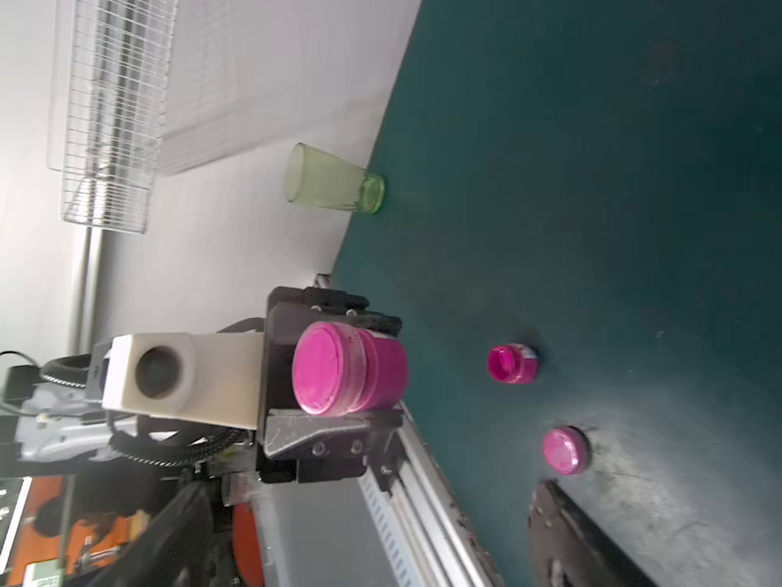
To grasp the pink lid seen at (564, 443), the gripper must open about 35 mm.
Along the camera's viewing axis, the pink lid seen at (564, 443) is 326 mm out.
